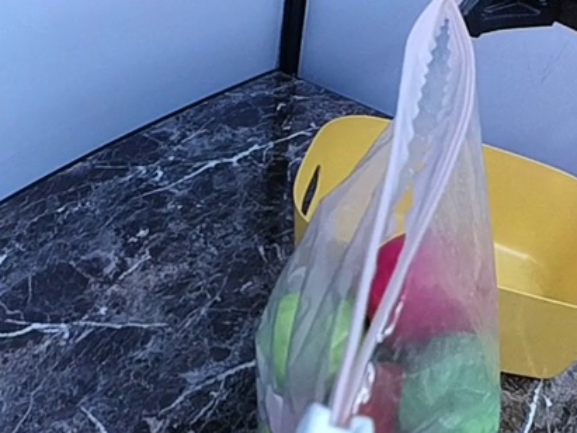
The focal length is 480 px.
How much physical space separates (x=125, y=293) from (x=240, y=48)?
20.22 inches

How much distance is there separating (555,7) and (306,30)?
67.7 cm

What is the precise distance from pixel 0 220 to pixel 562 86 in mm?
788

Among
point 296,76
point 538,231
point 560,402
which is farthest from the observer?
point 296,76

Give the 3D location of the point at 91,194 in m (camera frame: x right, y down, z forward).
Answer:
(-0.231, -0.028, 0.537)

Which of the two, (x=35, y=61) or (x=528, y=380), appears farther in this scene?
(x=35, y=61)

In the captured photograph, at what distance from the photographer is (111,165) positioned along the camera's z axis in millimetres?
583

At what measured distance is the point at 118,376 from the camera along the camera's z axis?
36.2 cm

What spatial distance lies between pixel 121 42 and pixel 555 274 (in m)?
0.604

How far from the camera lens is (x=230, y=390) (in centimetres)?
36.6

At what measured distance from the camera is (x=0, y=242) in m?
0.460

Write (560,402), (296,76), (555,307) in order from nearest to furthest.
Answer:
(555,307) < (560,402) < (296,76)

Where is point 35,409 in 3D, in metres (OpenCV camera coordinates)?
(-0.201, 0.151, 0.325)

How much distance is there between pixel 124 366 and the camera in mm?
369

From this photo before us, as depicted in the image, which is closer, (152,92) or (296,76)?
(152,92)

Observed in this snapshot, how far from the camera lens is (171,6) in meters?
0.630

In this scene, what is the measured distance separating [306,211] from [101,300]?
0.211 metres

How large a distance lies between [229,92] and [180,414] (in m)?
0.554

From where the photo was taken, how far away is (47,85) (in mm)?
525

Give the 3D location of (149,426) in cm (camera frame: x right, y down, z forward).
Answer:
(-10.6, 15.9, 33.2)

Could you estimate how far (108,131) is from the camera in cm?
64.2

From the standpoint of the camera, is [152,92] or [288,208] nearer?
[288,208]

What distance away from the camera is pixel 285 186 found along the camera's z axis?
1.905 ft
